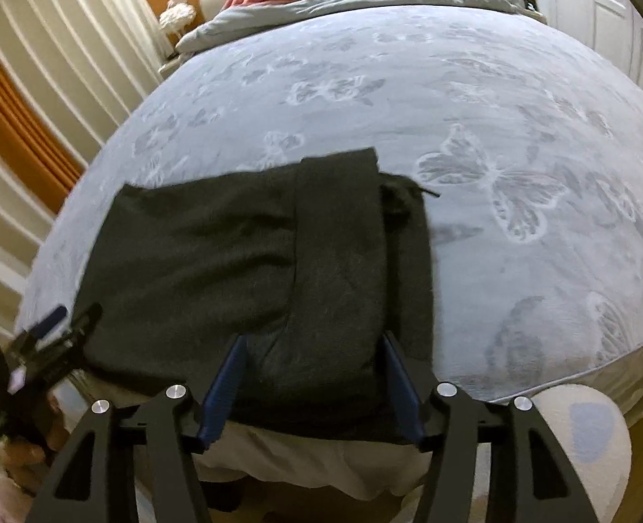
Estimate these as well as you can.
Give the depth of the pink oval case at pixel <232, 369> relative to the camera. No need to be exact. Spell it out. Pink oval case not visible.
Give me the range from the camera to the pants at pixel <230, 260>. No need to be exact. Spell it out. Seventeen centimetres.
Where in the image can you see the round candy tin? Not visible.
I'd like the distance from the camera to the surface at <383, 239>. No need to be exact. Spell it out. Fifteen centimetres.
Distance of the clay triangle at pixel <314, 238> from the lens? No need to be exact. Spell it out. Not found.
